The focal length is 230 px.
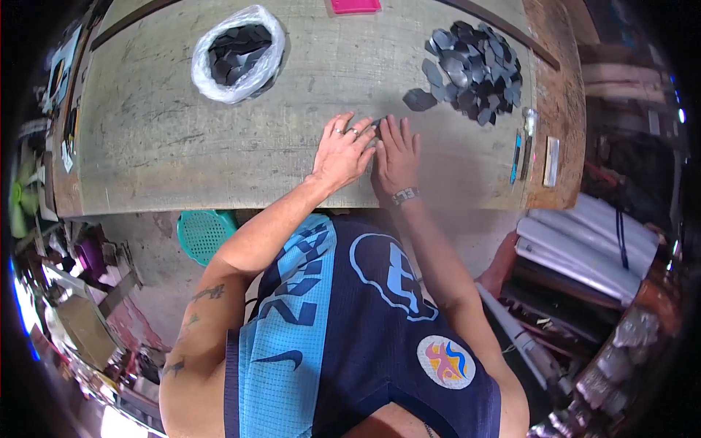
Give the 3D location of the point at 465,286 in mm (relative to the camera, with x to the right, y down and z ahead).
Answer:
(182, 116, 324)

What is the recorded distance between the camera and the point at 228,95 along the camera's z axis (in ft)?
1.04

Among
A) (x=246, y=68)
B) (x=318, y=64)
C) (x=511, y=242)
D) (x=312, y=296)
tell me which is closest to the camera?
(x=312, y=296)

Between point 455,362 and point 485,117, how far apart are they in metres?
0.54

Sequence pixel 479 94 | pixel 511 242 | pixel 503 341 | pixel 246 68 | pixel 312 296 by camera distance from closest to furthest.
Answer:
pixel 312 296 → pixel 246 68 → pixel 479 94 → pixel 503 341 → pixel 511 242

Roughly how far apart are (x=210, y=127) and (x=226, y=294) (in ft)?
1.09

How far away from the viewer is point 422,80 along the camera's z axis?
1.361 feet

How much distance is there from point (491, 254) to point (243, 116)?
1.99m

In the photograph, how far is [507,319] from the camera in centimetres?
128.4

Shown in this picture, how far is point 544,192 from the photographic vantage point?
0.62 meters

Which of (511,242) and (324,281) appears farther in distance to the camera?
(511,242)

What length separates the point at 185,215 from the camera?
2.176 ft

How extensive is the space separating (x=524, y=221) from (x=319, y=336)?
6.870ft

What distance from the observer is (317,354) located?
162mm

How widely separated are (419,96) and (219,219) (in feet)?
2.40

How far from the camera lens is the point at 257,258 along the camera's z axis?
0.32 m

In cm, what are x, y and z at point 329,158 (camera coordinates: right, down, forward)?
(-4.5, -10.4, 39.5)

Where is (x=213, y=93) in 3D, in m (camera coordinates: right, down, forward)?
(-0.264, -0.229, 0.311)

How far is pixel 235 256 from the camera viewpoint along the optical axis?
0.988 ft

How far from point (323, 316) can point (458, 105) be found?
0.51 meters

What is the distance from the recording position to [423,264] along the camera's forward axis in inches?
16.24

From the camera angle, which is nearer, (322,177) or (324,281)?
(324,281)

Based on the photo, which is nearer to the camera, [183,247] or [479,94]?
[479,94]
